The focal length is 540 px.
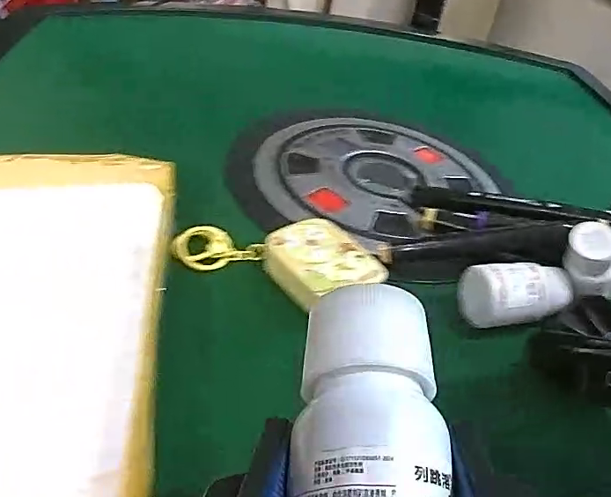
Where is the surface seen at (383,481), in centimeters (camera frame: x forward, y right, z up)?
(8.5, 1.3, -3.9)

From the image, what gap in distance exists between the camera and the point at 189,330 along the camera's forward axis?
27.3 centimetres

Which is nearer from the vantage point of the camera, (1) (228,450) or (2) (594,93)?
(1) (228,450)

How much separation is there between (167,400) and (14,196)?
0.16 meters

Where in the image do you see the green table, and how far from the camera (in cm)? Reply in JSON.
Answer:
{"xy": [130, 100], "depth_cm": 46.7}

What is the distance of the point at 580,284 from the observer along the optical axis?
292mm

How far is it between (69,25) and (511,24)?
1.91 m

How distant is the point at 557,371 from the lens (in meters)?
0.28

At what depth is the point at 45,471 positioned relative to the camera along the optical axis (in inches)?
7.62

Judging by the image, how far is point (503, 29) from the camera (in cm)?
206.2

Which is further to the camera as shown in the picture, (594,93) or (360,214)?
(594,93)

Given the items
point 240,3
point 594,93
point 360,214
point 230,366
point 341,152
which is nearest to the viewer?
point 230,366

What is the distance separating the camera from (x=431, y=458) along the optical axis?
0.09 meters

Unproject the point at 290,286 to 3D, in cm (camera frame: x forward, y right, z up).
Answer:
(29.6, -0.8, -2.1)

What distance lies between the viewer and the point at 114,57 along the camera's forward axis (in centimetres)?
54.3

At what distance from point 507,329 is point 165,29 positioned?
0.55 metres

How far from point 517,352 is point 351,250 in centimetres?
11.3

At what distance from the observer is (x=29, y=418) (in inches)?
8.27

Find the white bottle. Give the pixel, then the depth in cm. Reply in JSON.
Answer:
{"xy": [365, 496], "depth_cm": 8.4}
